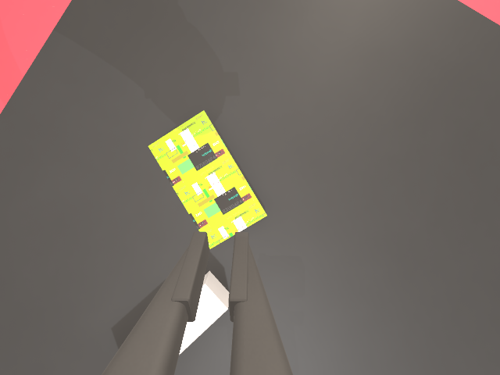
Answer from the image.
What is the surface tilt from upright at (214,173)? About 82 deg
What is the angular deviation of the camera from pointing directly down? About 4 deg
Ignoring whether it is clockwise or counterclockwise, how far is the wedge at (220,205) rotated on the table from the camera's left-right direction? About 59 deg
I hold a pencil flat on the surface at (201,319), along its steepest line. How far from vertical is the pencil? About 90 deg
